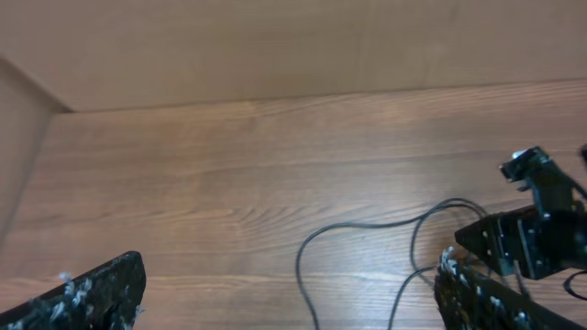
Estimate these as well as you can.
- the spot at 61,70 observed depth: 599 mm.
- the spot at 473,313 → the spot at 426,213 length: 501 mm.
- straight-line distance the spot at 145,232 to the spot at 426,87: 656 mm.
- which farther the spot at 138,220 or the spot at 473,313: The spot at 138,220.
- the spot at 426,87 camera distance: 648 mm.
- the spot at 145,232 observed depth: 576 mm.
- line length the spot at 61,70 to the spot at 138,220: 344 mm.
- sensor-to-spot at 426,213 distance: 539 mm.
